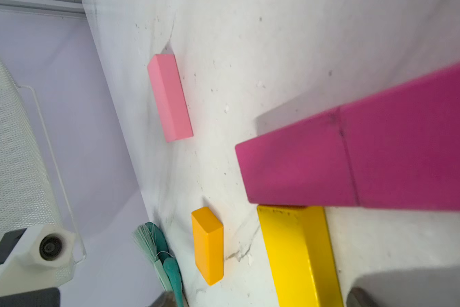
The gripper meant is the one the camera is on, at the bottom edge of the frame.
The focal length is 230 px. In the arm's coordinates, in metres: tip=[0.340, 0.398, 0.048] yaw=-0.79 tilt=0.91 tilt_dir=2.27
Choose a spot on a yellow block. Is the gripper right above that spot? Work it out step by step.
Yellow block: pixel (305, 290)
Where the gripper would land: (295, 278)
Offset right in the image ≈ 0.006 m
Offset up in the image ≈ -0.001 m
Image right, in the arm's axes = (cos(yaw), sin(yaw)) = (cos(-0.79), sin(-0.79)) = (0.704, -0.710)
Image up, in the arm's axes = (-sin(yaw), cos(yaw)) = (0.710, 0.704)
Move = offset right × image right + offset up × image up = 0.006 × (0.704, -0.710) + (-0.001) × (0.710, 0.704) = (0.004, -0.005) m
Goal = tip + move = (0.340, 0.398) + (0.004, -0.005) = (0.344, 0.393) m
Length of the move = √(0.004² + (-0.005)²) = 0.006 m
Lined up (within 0.02 m)? 0.006 < 0.02, so yes
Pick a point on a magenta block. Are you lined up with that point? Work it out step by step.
Magenta block: pixel (433, 155)
Where the gripper would land: (295, 278)
Offset right in the image ≈ 0.038 m
Offset up in the image ≈ 0.067 m
Image right, in the arm's axes = (cos(yaw), sin(yaw)) = (cos(-0.79), sin(-0.79)) = (0.704, -0.710)
Image up, in the arm's axes = (-sin(yaw), cos(yaw)) = (0.710, 0.704)
Move = offset right × image right + offset up × image up = 0.038 × (0.704, -0.710) + 0.067 × (0.710, 0.704) = (0.074, 0.020) m
Goal = tip + move = (0.340, 0.398) + (0.074, 0.020) = (0.414, 0.418) m
Length of the move = √(0.074² + 0.020²) = 0.077 m
Lined up (within 0.02 m)? 0.077 ≥ 0.02, so no
